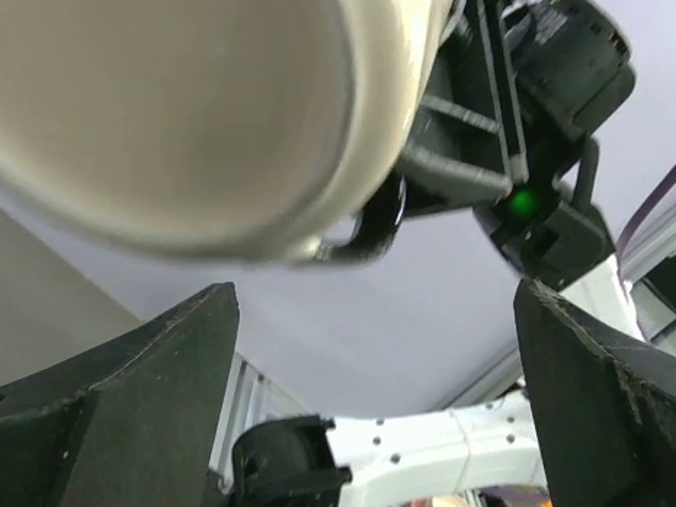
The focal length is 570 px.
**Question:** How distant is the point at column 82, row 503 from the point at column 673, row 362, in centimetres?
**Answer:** ~9cm

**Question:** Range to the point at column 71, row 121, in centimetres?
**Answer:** ~9cm

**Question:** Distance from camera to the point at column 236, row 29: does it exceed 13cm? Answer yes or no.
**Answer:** No

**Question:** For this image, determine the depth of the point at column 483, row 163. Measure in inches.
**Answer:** ~8in

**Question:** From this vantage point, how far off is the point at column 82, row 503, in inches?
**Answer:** ~3in

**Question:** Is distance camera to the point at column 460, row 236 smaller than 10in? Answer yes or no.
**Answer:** No

